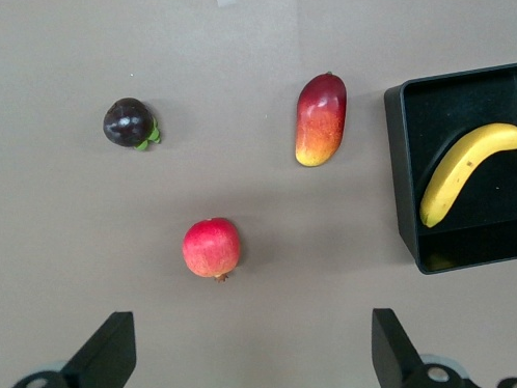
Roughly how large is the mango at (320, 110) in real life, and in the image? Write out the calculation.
Physical size ≈ 11.7 cm
Edges: (319, 165), (322, 73)
Size in pixels = √((322 − 319)² + (165 − 73)²) = 92 px
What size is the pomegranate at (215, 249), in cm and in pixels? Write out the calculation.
Physical size ≈ 7.8 cm
Edges: (182, 249), (241, 249)
Size in pixels = 241 − 182 = 59 px
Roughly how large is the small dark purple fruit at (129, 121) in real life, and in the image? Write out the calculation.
Physical size ≈ 6.2 cm
Edges: (114, 144), (141, 103)
Size in pixels = √((141 − 114)² + (144 − 103)²) = 49 px
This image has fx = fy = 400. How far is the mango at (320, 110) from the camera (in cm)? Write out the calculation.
Distance from the camera = focal length × physical size ÷ size in pixels = 400 × 11.7 ÷ 92 = 50.9 cm
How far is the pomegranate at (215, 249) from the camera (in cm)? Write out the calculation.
Distance from the camera = focal length × physical size ÷ size in pixels = 400 × 7.8 ÷ 59 = 52.9 cm
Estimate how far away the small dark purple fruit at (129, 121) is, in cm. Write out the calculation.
Distance from the camera = focal length × physical size ÷ size in pixels = 400 × 6.2 ÷ 49 = 50.6 cm
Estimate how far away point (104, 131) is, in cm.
51.0
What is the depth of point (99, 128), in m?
0.548
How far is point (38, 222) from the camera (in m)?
0.569
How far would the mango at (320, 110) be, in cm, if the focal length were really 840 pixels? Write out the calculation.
Distance from the camera = focal length × physical size ÷ size in pixels = 840 × 11.7 ÷ 92 = 106.8 cm
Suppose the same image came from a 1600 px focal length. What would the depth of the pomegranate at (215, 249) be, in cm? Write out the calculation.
Distance from the camera = focal length × physical size ÷ size in pixels = 1600 × 7.8 ÷ 59 = 211.5 cm
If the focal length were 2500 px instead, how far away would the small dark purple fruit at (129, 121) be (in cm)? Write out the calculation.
Distance from the camera = focal length × physical size ÷ size in pixels = 2500 × 6.2 ÷ 49 = 316.3 cm
